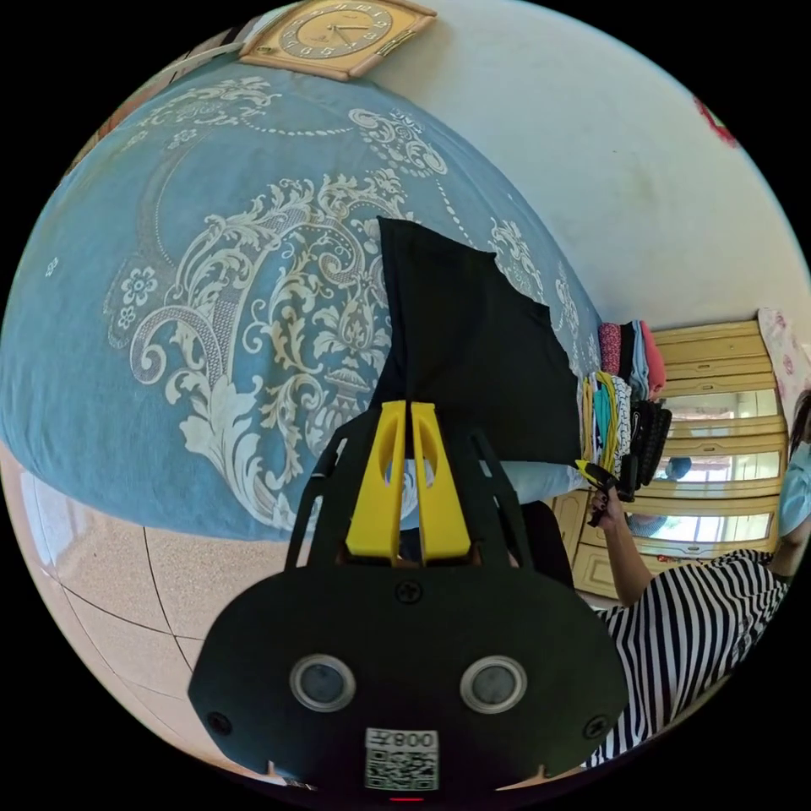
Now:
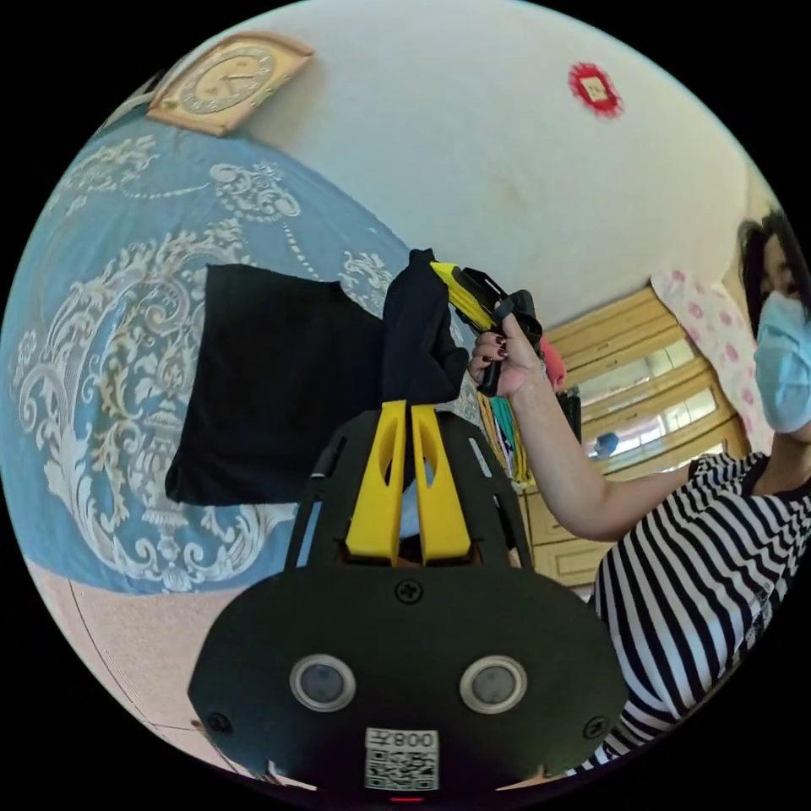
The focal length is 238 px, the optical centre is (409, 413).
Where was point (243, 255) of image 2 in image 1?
[407, 211]
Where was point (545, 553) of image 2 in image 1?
[586, 556]
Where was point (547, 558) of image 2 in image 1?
[586, 562]
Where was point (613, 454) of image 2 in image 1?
[680, 480]
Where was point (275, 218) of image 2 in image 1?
[427, 173]
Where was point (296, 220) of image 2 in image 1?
[446, 178]
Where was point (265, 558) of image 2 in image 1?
[418, 511]
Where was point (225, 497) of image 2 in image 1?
hidden
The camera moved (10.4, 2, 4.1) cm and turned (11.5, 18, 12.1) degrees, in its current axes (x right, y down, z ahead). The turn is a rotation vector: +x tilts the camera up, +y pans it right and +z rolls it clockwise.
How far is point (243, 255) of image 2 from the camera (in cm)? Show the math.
Match in image 1: (407, 211)
Lens distortion: too large to triangulate
Depth by eye ~ 26.4 cm
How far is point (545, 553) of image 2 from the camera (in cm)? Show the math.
Match in image 1: (586, 556)
Lens distortion: too large to triangulate
Depth by eye ~ 134.7 cm
